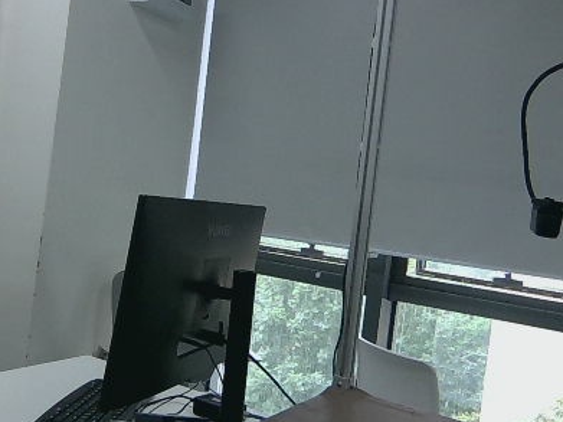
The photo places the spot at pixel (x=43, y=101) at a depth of 7.3 ft.
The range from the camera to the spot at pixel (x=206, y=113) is 9.7 ft.
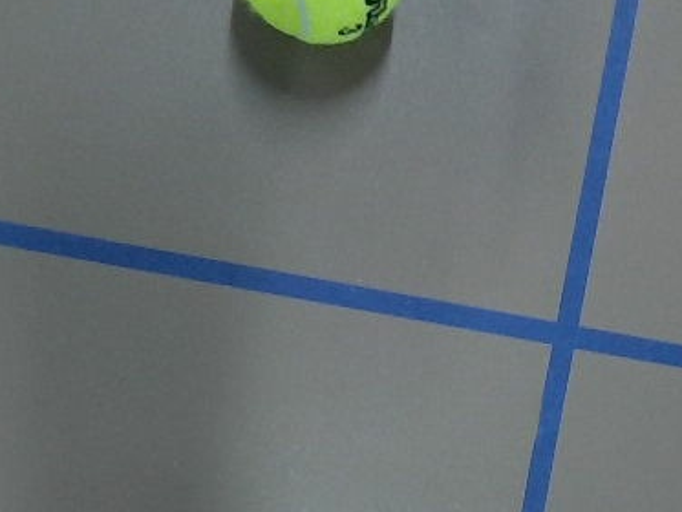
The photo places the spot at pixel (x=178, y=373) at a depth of 1.2 ft.
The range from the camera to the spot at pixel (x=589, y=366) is 1.2 ft.
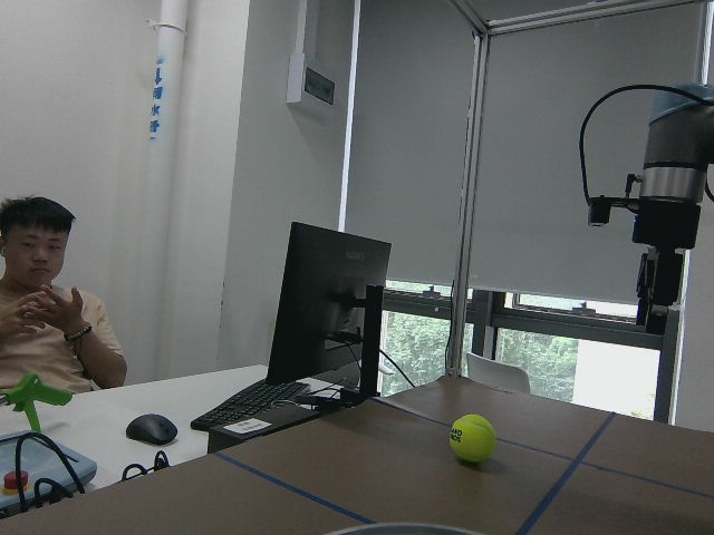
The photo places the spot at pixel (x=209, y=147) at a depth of 7.8 ft.
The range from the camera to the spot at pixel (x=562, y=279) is 7.9 ft.
